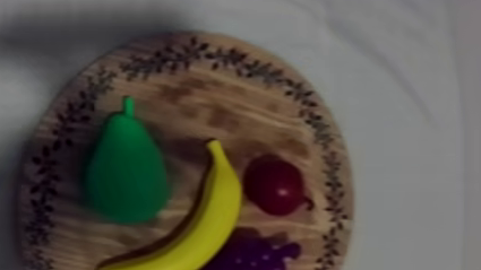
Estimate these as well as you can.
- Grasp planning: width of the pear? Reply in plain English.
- Roughly 6 centimetres.
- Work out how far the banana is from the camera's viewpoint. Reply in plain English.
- Depth: 34 centimetres.
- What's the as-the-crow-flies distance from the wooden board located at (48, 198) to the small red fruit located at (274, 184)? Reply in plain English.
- The distance is about 18 centimetres.
